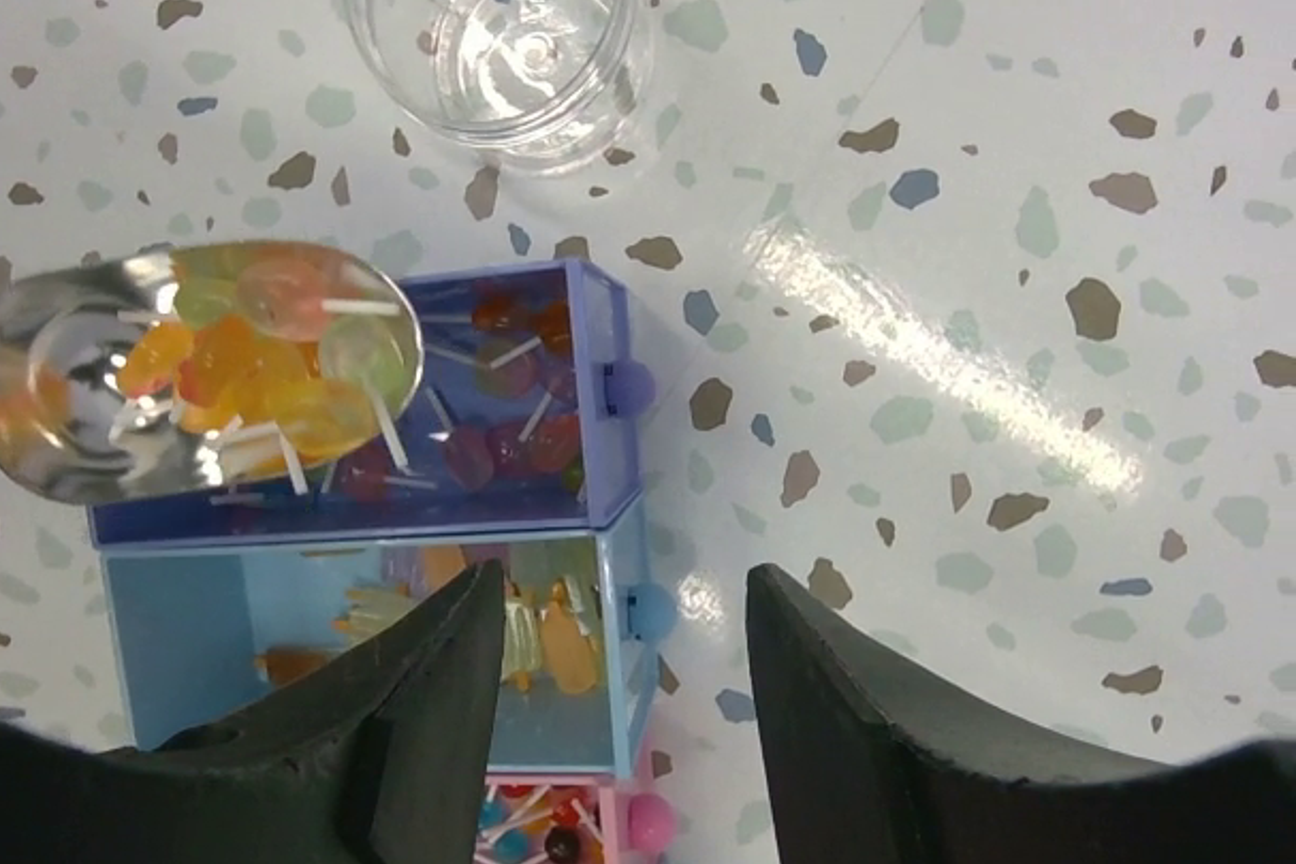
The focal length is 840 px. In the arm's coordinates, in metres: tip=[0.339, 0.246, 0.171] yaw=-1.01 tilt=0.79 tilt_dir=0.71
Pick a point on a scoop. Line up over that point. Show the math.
Scoop: pixel (26, 397)
Spot straight below the gripper: (694, 488)
Gap right in the image ≈ -0.156 m
Gap up in the image ≈ 0.033 m
Image right, in the arm's axes = (cos(yaw), sin(yaw)) = (cos(-1.01), sin(-1.01)) = (0.532, -0.847)
Image up, in the arm's axes = (-sin(yaw), cos(yaw)) = (0.847, 0.532)
Move = gap right * image right + gap up * image up = -0.156 * (0.532, -0.847) + 0.033 * (0.847, 0.532) = (-0.055, 0.150) m
New position = tip + move = (0.339, 0.246) + (-0.055, 0.150) = (0.284, 0.396) m
Distance to move = sqrt((-0.055)^2 + 0.150^2) = 0.160 m
Lined up before the move (within 0.02 m)? 0.160 >= 0.02, so no
